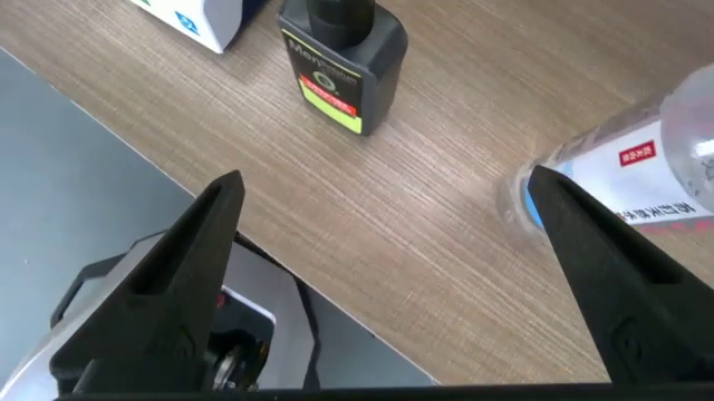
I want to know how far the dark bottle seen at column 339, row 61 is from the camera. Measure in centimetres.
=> The depth is 18.2 cm.
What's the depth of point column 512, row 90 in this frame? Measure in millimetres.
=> Looks like 309 mm.
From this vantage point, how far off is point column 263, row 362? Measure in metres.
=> 0.786 m, roughly.
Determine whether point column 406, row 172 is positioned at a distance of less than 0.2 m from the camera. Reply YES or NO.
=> NO
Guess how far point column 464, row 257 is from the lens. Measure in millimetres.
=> Maybe 282 mm.
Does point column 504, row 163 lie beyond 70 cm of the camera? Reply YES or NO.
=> NO
